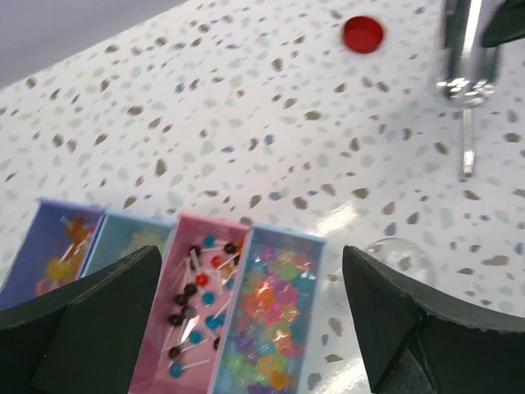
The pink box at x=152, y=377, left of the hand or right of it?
Hmm, left.
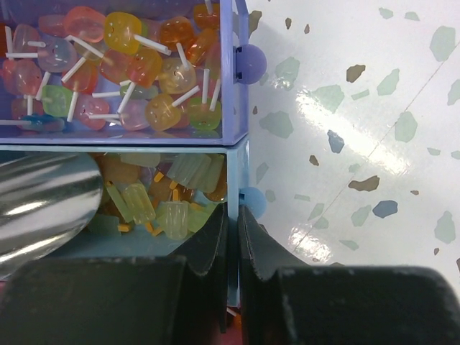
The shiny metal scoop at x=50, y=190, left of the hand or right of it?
Hmm, left.
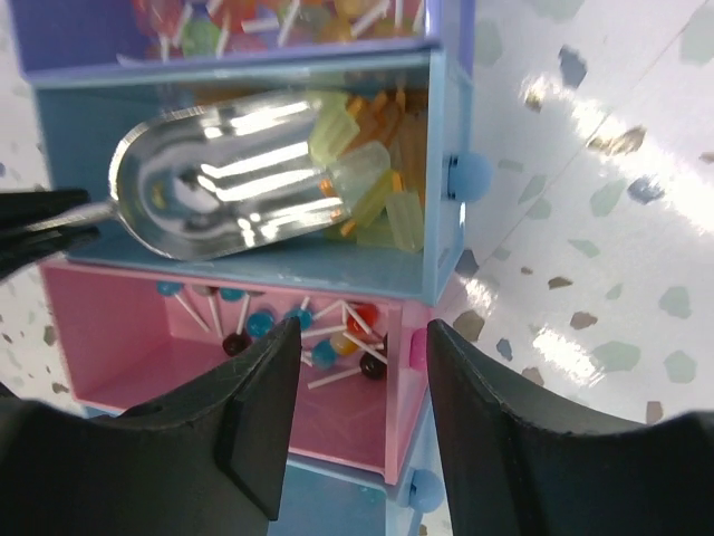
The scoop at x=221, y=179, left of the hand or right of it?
Hmm, left.
